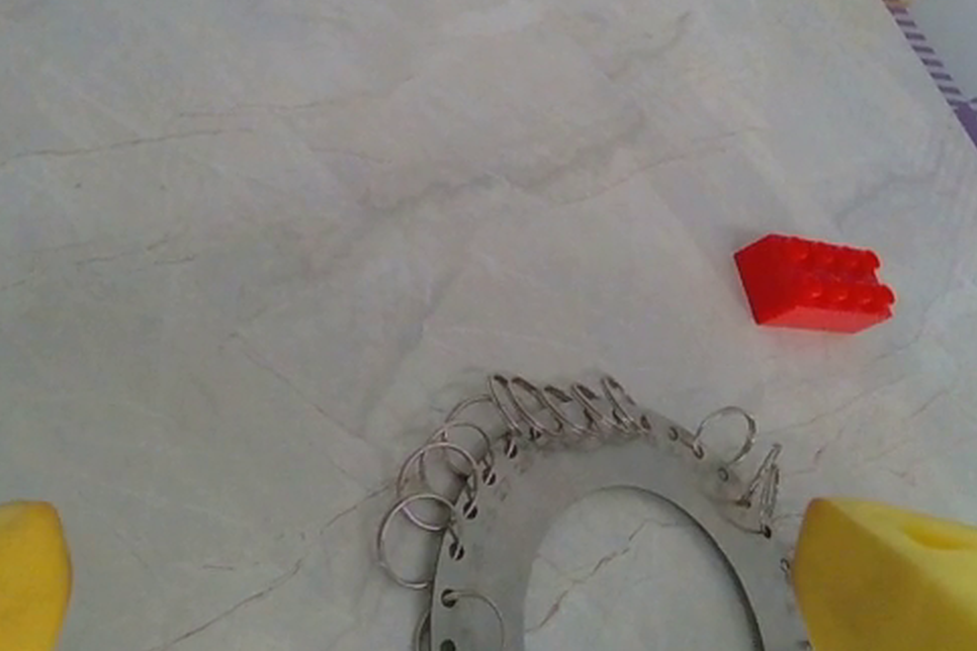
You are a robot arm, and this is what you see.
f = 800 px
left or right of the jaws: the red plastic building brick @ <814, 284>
Right, that's it.

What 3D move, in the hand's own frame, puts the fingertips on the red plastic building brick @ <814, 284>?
It's 149 mm to the right, 74 mm down and 197 mm forward in the gripper's frame.

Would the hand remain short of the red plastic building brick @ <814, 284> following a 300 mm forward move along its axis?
No

